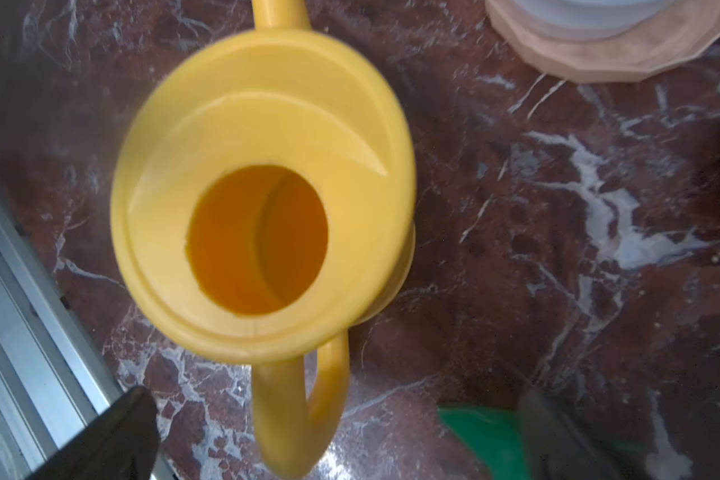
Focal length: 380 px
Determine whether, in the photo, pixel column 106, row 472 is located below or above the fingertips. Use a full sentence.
In the photo, pixel column 106, row 472 is below the fingertips.

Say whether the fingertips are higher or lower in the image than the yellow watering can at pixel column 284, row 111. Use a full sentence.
In the image, the fingertips appear lower than the yellow watering can at pixel column 284, row 111.

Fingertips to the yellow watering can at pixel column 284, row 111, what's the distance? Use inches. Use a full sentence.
Measured from the fingertips, the yellow watering can at pixel column 284, row 111 is 3.0 in away.

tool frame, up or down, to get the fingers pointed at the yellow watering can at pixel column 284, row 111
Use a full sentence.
In the tool frame, the vertical direction toward the yellow watering can at pixel column 284, row 111 is up.

